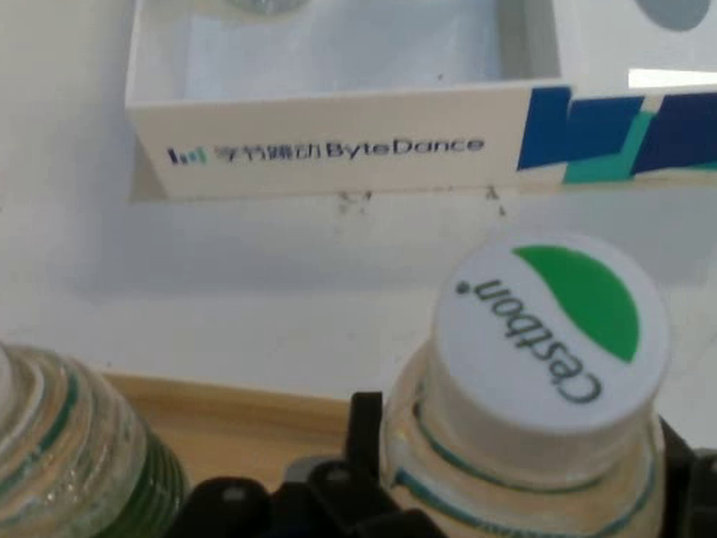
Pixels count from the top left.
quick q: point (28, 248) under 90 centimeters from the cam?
yes
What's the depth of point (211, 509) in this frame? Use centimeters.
12.6 centimeters.
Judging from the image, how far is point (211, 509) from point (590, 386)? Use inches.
About 2.2 inches apart.
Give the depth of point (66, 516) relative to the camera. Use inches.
About 10.5 inches from the camera.
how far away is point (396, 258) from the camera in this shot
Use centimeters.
I'd say 43.8 centimeters.
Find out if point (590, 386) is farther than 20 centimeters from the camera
no
